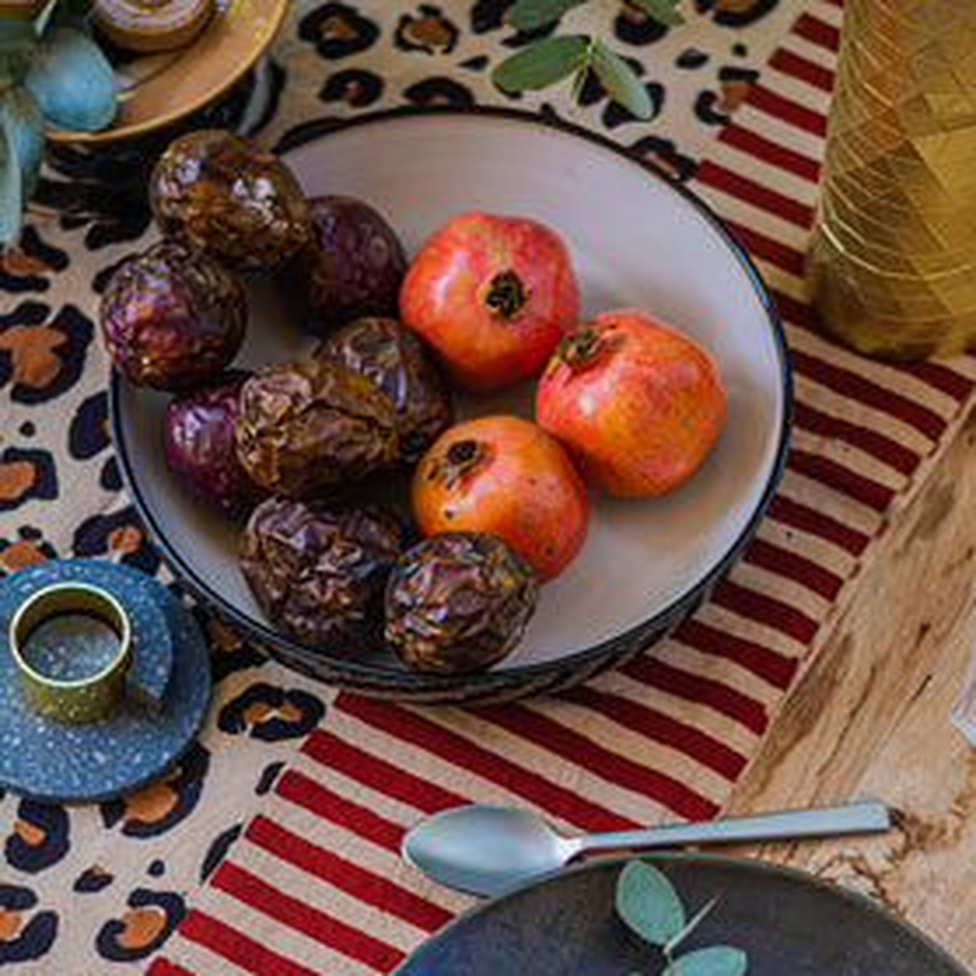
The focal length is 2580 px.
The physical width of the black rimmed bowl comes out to 27 centimeters.
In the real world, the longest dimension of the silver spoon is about 20 centimeters.
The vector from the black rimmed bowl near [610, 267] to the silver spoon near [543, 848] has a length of 27 centimeters.
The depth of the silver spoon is 106 centimeters.
